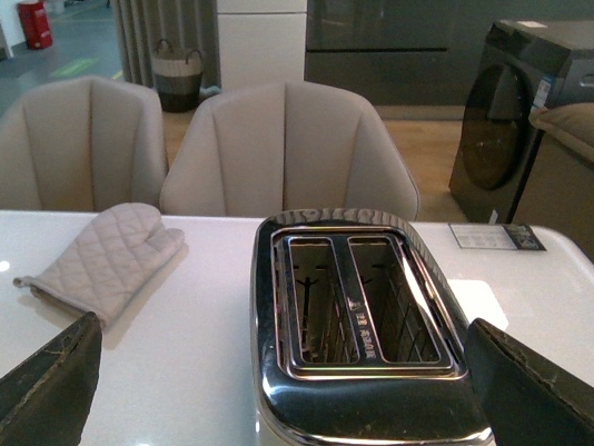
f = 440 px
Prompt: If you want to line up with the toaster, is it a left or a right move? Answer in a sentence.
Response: Relative to the gripper, the toaster is on the right.

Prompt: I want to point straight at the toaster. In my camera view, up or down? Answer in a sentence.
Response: Aiming the end effector at the toaster requires, in the camera image, a move down.

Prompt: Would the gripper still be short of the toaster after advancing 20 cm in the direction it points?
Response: No.

